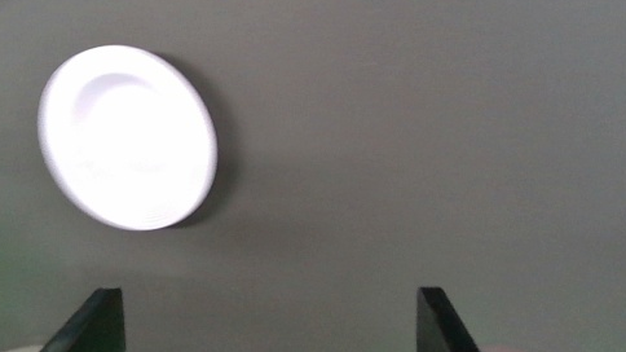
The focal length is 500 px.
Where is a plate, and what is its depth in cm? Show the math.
Location: (127, 132)
Edge pixels: (128, 47), (128, 228)
Size in pixels = 228 - 47 = 181 px
True size ≈ 21.8 cm
Distance = focal length · true size / size in pixels = 500 · 21.8 / 181 = 60.2 cm
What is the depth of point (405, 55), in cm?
49.9
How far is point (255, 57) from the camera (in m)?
0.541
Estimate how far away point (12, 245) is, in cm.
71.2
